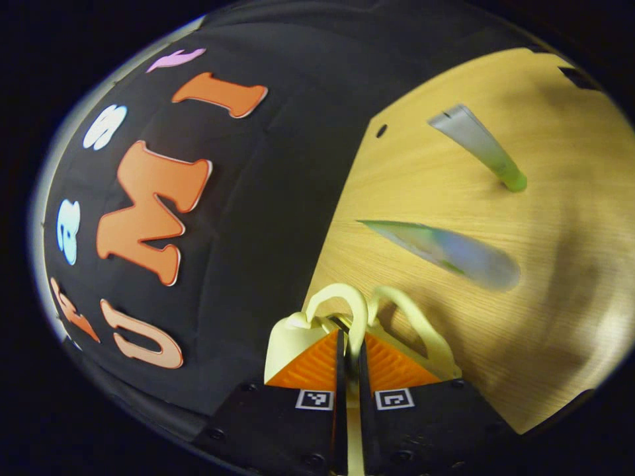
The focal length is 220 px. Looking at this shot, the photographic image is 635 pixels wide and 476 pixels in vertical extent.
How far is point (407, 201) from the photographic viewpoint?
14.38 inches

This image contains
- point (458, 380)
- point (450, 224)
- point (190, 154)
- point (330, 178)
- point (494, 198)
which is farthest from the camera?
point (330, 178)

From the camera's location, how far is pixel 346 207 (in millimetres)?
621

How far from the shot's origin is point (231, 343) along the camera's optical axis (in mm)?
621

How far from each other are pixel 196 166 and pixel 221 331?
23.42 inches

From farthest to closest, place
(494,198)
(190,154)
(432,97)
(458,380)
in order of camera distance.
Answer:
(190,154) > (432,97) > (494,198) > (458,380)

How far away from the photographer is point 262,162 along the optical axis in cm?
58.7

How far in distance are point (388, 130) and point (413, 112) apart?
0.105 meters

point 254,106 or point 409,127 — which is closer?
point 409,127

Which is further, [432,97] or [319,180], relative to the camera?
[319,180]

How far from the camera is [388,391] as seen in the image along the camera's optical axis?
0.066 meters

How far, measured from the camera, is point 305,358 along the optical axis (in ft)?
0.350

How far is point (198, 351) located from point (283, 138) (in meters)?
0.874

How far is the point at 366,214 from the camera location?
1.630ft

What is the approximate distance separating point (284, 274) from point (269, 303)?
0.122 m

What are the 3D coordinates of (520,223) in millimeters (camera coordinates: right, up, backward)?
(219, 20, -150)

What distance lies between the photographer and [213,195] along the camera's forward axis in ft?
1.839

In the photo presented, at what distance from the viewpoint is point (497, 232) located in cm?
17.9

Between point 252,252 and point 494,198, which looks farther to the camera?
point 252,252

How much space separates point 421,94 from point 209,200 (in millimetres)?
706

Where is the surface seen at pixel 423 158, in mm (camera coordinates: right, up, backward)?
(202, 179, -351)

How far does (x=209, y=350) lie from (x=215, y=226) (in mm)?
500

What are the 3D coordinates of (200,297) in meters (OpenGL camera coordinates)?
(-0.375, -0.205, -0.573)
